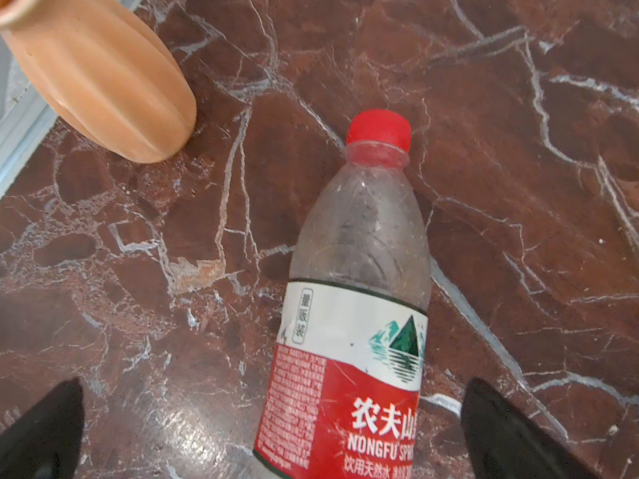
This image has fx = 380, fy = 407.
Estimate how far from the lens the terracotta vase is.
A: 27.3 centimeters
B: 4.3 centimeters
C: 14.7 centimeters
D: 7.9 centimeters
C
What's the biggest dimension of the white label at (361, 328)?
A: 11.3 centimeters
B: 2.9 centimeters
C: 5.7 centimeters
C
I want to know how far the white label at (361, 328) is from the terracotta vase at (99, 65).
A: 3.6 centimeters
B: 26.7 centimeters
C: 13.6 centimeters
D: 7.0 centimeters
C
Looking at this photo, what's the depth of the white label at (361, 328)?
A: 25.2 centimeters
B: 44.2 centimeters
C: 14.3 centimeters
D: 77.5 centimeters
C
